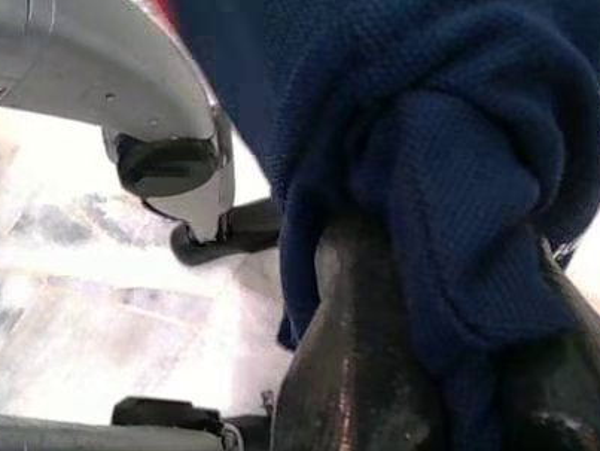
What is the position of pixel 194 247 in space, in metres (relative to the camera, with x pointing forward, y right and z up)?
(0.789, -0.134, -0.029)

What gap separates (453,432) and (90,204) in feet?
2.88

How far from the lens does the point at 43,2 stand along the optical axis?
0.31m

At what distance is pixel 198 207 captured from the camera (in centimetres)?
57.0

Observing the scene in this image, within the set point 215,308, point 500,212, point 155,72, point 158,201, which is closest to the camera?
point 500,212

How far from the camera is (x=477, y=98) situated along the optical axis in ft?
0.21

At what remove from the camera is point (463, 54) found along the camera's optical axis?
65 millimetres

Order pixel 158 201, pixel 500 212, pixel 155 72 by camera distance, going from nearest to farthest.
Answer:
pixel 500 212 < pixel 155 72 < pixel 158 201

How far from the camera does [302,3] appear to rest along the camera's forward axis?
7.5 cm

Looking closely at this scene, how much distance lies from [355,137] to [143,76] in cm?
33.5

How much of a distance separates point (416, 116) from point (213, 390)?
0.75 metres

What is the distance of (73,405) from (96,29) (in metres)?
0.60

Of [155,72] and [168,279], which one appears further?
[168,279]

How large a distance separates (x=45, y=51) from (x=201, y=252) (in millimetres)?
487

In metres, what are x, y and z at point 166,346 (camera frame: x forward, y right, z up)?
(0.795, -0.173, -0.158)

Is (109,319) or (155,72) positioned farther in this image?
(109,319)

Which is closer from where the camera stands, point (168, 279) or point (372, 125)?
point (372, 125)

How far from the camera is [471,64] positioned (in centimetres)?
6.4

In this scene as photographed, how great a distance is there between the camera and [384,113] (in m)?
0.07

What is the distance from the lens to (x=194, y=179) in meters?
0.50

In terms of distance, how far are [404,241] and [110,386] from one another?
2.639 ft

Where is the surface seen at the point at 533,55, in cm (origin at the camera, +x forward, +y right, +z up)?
(6.5, 2.6, 1.9)

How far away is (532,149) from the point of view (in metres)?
0.07
